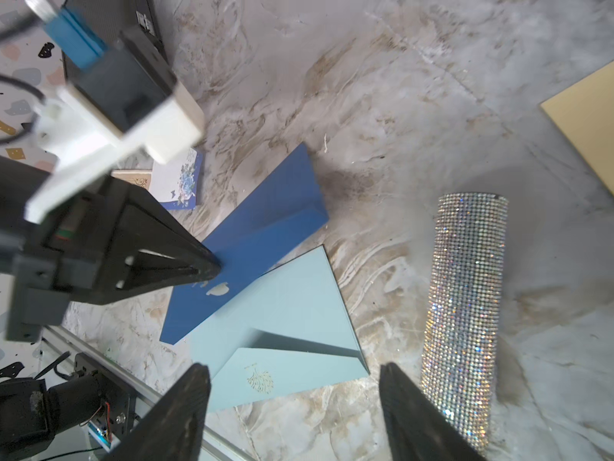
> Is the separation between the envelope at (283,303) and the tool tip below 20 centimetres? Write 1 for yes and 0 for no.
1
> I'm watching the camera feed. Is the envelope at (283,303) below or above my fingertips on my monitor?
above
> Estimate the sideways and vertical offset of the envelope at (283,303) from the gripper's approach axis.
1.4 centimetres to the left, then 9.4 centimetres down
